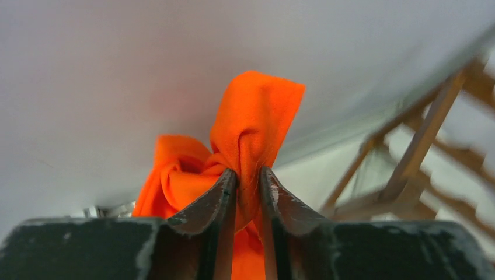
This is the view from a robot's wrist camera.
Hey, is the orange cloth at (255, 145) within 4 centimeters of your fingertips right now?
Yes
